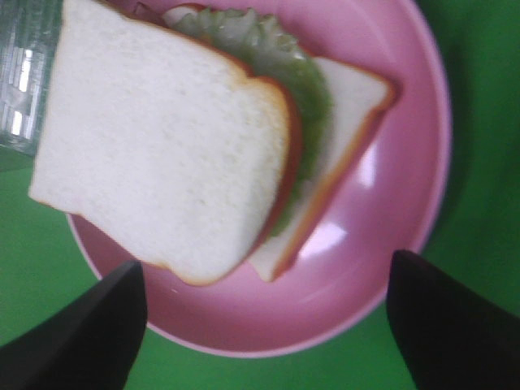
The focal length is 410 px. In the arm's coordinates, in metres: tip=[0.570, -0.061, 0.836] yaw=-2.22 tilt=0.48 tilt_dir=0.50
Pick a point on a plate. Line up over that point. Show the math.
Plate: at (382, 211)
Spot straight below the gripper: (335, 215)
Gap right in the image ~ 0.022 m
Gap up in the image ~ 0.006 m
Image right, in the arm's axes = (cos(yaw), sin(yaw)) = (cos(-2.22), sin(-2.22)) = (-0.605, -0.797)
Image up, in the arm's axes = (-sin(yaw), cos(yaw)) = (0.797, -0.605)
Move = gap right * image right + gap up * image up = 0.022 * (-0.605, -0.797) + 0.006 * (0.797, -0.605) = (-0.009, -0.021) m
Target = tip + move = (0.570, -0.061) + (-0.009, -0.021) = (0.561, -0.082) m
Length of the move = sqrt((-0.009)**2 + (-0.021)**2) = 0.023 m
Lined up before moving (within 0.02 m)? 0.023 >= 0.02, so no
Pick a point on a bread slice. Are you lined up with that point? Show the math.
Bread slice: at (168, 146)
Spot straight below the gripper: (335, 215)
Gap right in the image ~ -0.064 m
Gap up in the image ~ 0.034 m
Image right, in the arm's axes = (cos(yaw), sin(yaw)) = (cos(-2.22), sin(-2.22)) = (-0.605, -0.797)
Image up, in the arm's axes = (-sin(yaw), cos(yaw)) = (0.797, -0.605)
Move = gap right * image right + gap up * image up = -0.064 * (-0.605, -0.797) + 0.034 * (0.797, -0.605) = (0.066, 0.030) m
Target = tip + move = (0.570, -0.061) + (0.066, 0.030) = (0.636, -0.031) m
Length of the move = sqrt(0.066**2 + 0.030**2) = 0.072 m
Lined up (within 0.02 m)? 0.072 >= 0.02, so no
